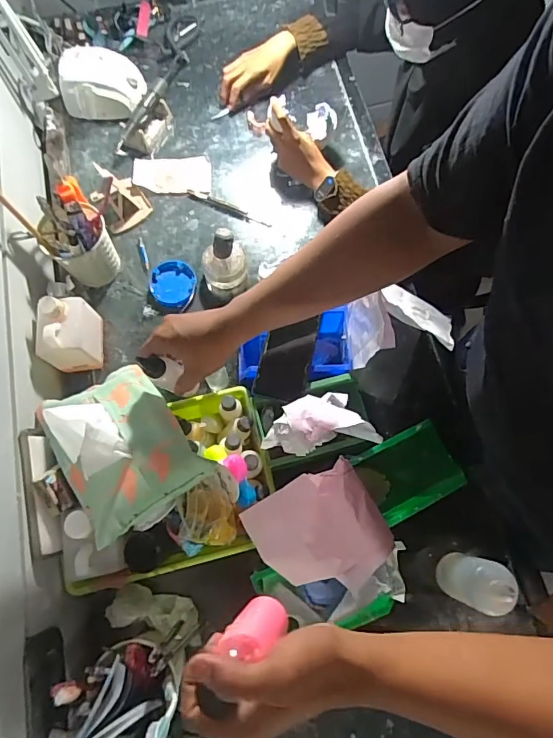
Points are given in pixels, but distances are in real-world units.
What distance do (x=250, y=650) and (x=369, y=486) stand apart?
14.23 inches

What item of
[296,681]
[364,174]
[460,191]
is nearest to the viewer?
[296,681]

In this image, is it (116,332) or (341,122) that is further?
(341,122)

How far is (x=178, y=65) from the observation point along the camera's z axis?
2.991ft

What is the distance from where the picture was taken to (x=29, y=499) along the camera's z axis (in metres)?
0.559

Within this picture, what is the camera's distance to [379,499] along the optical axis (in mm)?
672

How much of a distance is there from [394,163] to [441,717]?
845 mm

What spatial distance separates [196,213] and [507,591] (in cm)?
74.0

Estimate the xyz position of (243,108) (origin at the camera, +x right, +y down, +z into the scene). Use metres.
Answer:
(-0.065, -0.510, 0.892)

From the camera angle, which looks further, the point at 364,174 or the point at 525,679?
the point at 364,174

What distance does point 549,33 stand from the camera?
0.273m

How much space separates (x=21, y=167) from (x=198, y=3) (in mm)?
525

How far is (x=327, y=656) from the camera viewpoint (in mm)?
319

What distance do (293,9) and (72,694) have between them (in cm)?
127.0

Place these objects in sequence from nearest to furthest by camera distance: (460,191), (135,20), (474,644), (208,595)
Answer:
1. (474,644)
2. (460,191)
3. (208,595)
4. (135,20)

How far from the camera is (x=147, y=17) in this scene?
0.944m

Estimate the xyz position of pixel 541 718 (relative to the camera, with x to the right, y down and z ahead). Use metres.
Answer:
(0.177, 0.234, 0.306)

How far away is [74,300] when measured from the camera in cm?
68.3

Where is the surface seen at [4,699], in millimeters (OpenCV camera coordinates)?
(-285, 346, 478)

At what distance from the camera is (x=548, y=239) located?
0.301 metres

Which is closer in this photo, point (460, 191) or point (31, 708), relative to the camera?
point (460, 191)

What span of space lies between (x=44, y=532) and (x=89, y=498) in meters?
0.084

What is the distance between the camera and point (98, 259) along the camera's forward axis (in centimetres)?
71.3
